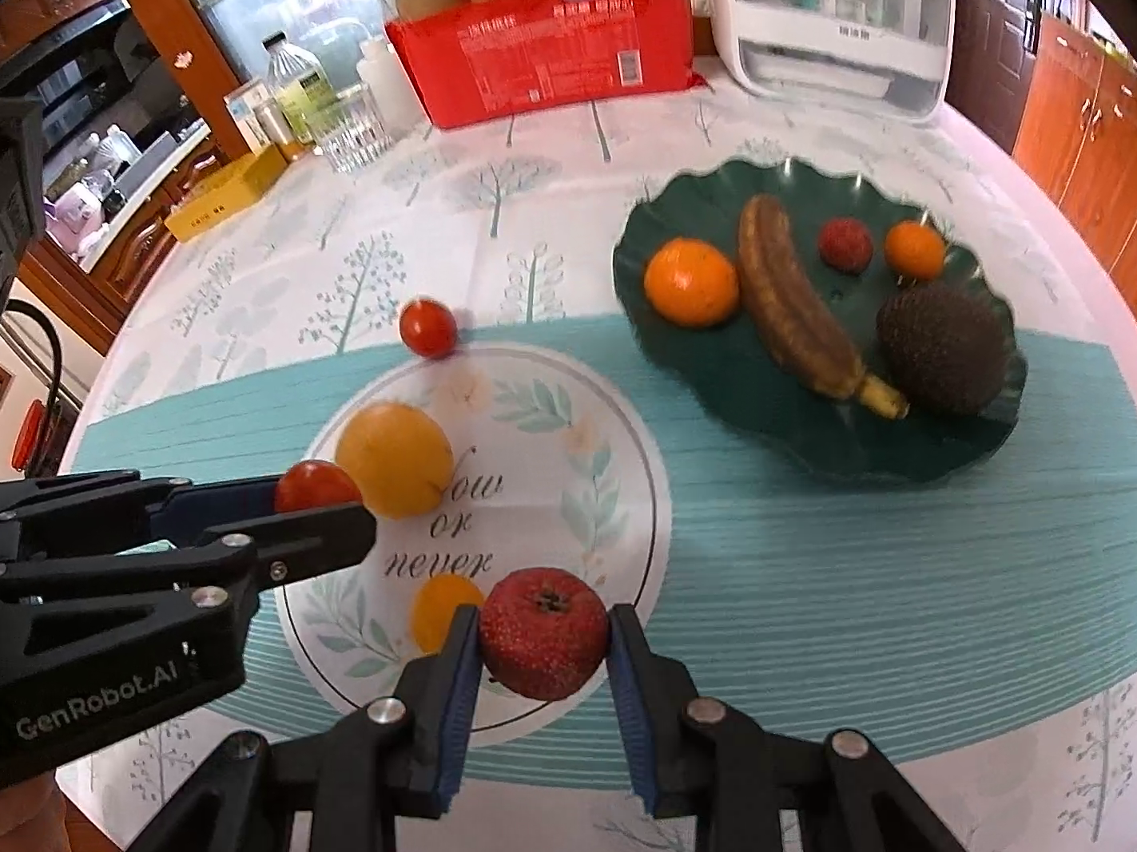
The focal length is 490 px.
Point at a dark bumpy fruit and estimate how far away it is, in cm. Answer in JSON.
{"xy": [943, 342], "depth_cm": 14.9}
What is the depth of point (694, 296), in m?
0.20
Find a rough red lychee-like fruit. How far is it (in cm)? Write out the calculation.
Pixel: (543, 624)
Edge pixels: (479, 634), (608, 634)
Size in pixels = 608 − 479 = 129 px
Actual size ≈ 3.0 cm
Distance from the camera = focal length × actual size / size in pixels = 490 × 3.0 / 129 = 11.4 cm
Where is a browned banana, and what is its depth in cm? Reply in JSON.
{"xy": [801, 331], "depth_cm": 18.1}
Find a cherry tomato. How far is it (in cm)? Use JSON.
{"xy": [428, 328], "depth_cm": 24.4}
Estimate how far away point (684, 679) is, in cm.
8.8
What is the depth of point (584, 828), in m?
0.16
